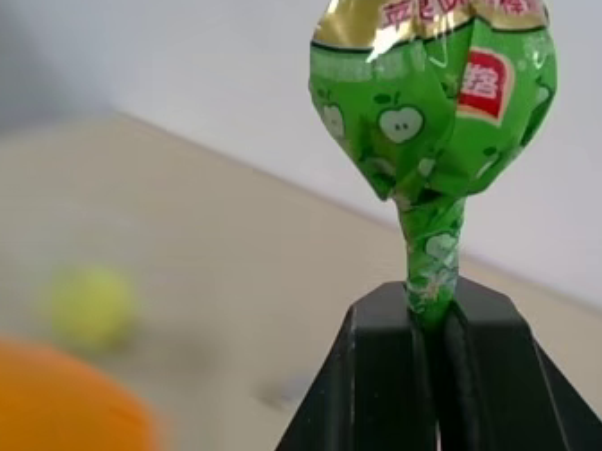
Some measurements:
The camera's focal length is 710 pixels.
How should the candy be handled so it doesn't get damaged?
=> Hold it gently by the stick.
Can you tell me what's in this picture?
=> A black gripper holds a lollipop in a green, apple-patterned wrapper upright, with blurry yellow and orange objects on a beige surface behind it.
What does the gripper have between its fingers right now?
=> A wrapped lollipop, by its stick.
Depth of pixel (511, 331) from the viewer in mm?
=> Approximately 76 mm.
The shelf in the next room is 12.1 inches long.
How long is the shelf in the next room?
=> 12.1 inches
